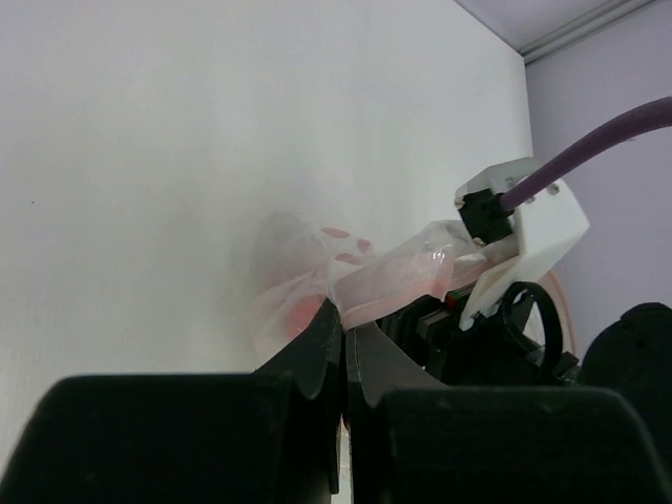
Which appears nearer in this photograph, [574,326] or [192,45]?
[192,45]

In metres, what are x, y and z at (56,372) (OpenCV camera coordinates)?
(-0.184, 0.077, 0.261)

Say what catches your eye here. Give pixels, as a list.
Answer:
- film (344, 320)

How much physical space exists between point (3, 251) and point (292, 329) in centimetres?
21.3

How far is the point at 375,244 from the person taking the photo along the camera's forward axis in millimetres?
456

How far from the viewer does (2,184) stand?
0.843 feet

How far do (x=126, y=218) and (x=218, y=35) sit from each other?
192 mm

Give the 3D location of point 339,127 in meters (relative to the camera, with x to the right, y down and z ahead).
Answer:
(-0.002, -0.136, 0.447)

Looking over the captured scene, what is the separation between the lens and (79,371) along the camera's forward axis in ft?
0.88

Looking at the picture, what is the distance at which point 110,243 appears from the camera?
291 millimetres

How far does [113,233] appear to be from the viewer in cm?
29.3

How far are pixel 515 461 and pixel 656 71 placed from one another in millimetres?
842

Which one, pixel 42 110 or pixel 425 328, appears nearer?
pixel 425 328

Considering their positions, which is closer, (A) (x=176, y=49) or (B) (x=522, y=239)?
(B) (x=522, y=239)

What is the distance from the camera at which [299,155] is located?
1.338ft

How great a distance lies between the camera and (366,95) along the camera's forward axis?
482 millimetres

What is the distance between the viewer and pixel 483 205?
0.572 feet

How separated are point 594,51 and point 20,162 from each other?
33.70 inches
